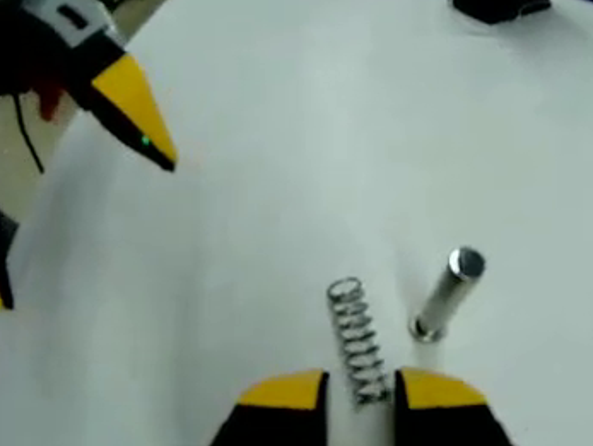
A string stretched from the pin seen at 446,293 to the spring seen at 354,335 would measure 5.0 centimeters.
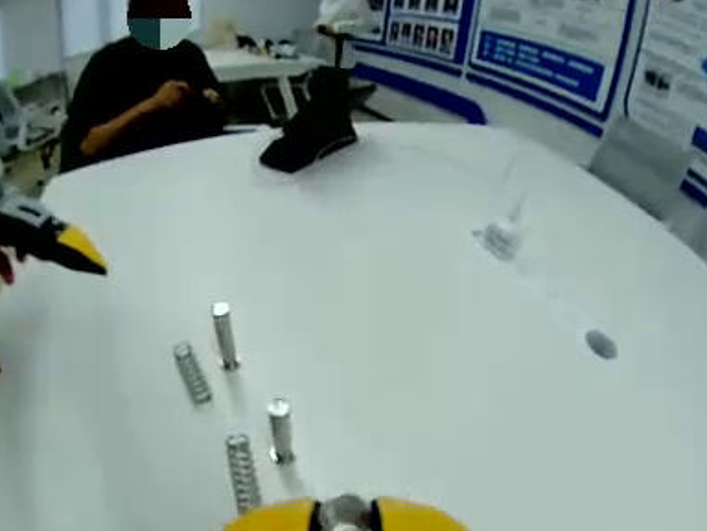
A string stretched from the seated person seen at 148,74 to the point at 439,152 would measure 85.1 centimeters.
